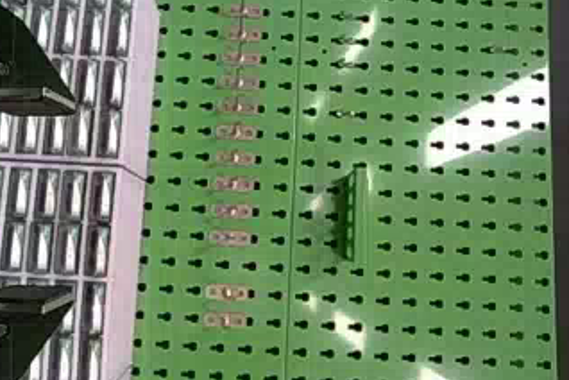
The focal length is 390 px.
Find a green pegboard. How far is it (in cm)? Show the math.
Position in the image: (403, 74)
Opposite edges: (147, 197), (550, 197)
Size in the image = 550 - 147 = 403 px
Real size ≈ 76.9 cm
Distance from the camera = focal length * real size / size in the image = 390 * 76.9 / 403 = 74.4 cm
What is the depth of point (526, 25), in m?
0.768
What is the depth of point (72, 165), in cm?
57.5
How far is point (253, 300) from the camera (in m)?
0.712
